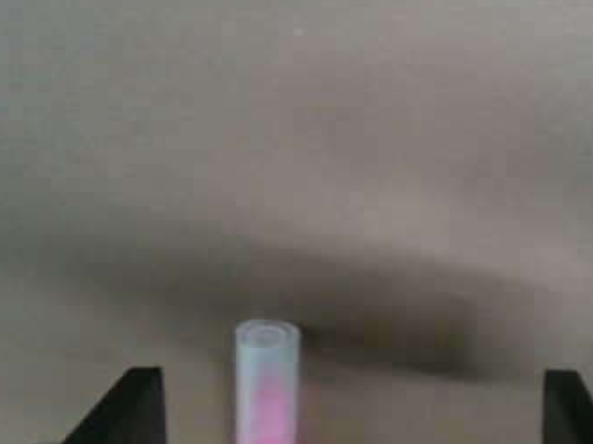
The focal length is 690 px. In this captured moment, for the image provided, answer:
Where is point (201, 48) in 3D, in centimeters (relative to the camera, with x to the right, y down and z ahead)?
(-2.1, -3.9, 15.4)

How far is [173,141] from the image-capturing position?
0.537ft

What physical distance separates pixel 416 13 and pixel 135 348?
0.361 feet

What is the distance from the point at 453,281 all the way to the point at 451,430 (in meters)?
0.042

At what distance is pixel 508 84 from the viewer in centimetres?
14.3

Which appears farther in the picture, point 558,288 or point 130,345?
point 130,345

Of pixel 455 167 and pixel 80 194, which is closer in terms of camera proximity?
pixel 455 167

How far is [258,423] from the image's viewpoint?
7.13 inches

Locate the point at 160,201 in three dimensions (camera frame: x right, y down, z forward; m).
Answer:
(-0.031, -0.005, 0.170)

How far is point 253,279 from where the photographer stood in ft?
0.569

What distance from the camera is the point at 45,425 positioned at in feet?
0.659

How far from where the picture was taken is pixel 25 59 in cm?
16.3

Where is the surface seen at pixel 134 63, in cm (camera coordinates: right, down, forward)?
(-3.6, -3.6, 15.9)

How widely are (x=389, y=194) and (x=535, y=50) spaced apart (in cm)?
4.6

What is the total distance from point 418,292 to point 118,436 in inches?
2.82

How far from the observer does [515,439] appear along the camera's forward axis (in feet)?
0.576

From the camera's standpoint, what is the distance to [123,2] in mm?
154

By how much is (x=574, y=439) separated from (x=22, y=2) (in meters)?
0.146

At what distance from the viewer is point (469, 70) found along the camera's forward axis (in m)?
0.144

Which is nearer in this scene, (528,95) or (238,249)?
(528,95)

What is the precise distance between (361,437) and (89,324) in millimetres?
75
